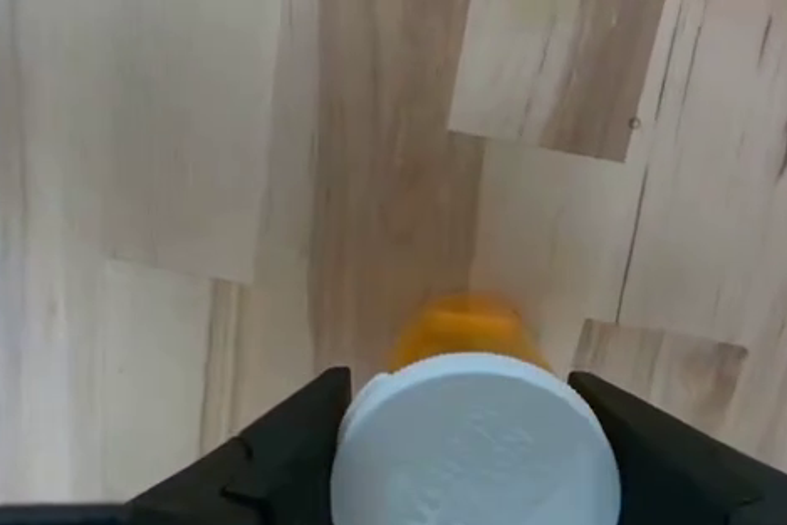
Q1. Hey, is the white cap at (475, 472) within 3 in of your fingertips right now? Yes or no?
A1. yes

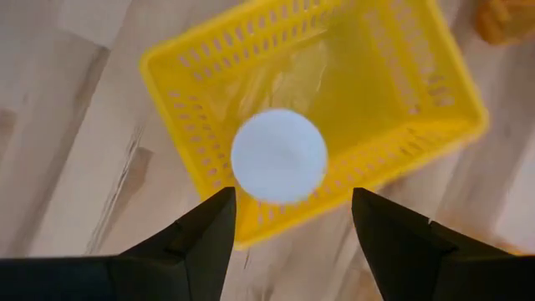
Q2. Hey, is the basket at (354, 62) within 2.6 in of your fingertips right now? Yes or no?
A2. no

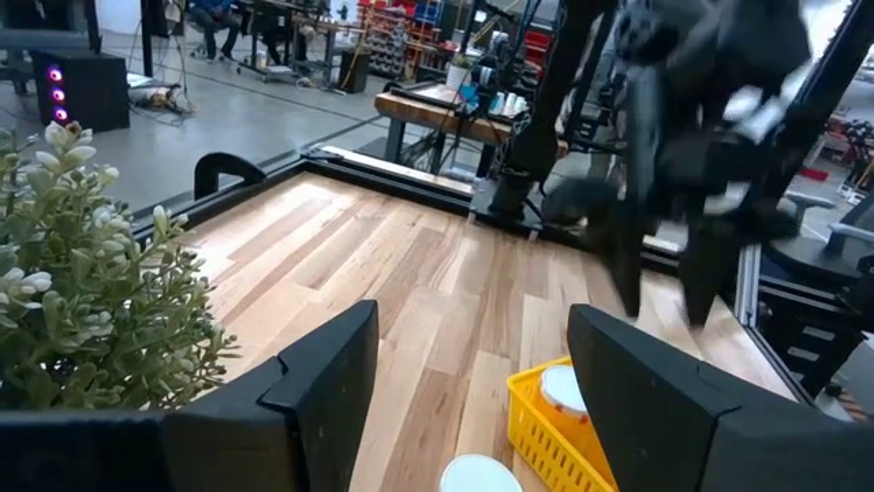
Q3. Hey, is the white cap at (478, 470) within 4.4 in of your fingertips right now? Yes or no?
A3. no

